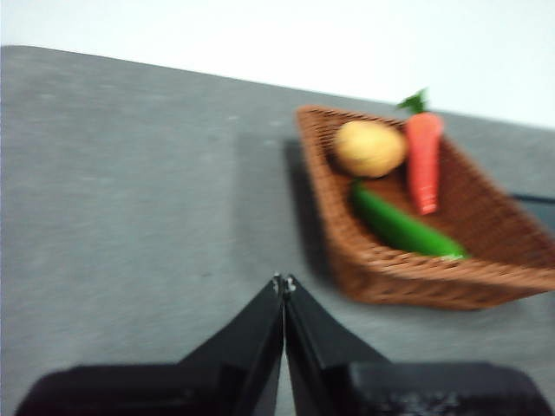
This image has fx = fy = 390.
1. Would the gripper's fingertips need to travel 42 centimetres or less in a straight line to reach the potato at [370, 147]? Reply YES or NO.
YES
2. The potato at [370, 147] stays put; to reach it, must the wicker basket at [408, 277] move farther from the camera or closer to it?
Farther
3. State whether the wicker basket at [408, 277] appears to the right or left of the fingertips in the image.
Right
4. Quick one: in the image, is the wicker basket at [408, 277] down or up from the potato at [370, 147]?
Down
